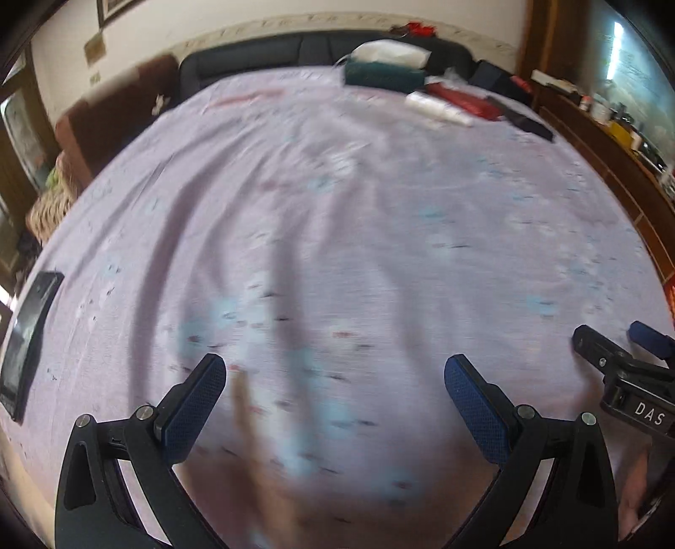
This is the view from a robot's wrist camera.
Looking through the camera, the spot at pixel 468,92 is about 0.43 meters away.
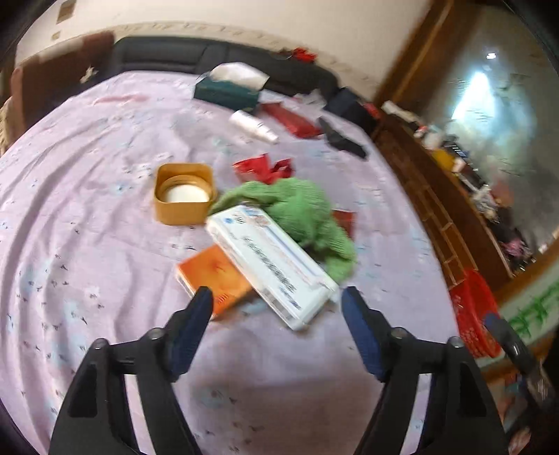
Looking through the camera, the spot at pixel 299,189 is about 0.20 meters away.
